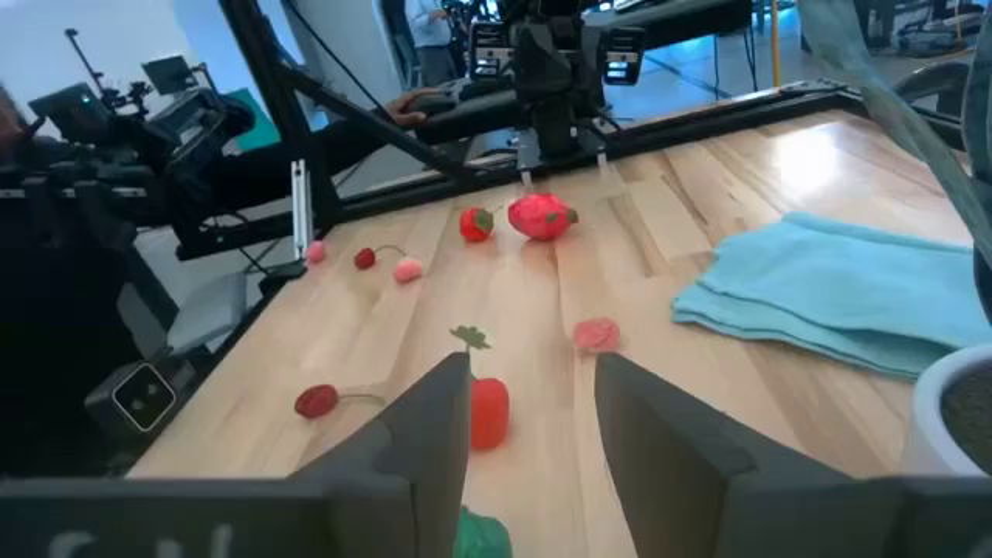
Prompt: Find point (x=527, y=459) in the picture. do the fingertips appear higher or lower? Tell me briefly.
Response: The fingertips are higher in the picture.

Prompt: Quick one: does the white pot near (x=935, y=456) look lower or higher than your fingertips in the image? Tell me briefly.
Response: In the image, the white pot near (x=935, y=456) appears lower than the fingertips.

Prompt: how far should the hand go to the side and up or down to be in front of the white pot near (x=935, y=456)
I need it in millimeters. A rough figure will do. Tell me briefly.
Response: You'd go 128mm right and 50mm down.

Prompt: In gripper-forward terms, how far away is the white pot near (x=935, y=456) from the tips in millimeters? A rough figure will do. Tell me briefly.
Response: I'd say 31mm.

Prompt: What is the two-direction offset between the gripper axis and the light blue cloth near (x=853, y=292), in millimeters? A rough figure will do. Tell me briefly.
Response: You'd move 220mm right and 63mm down.

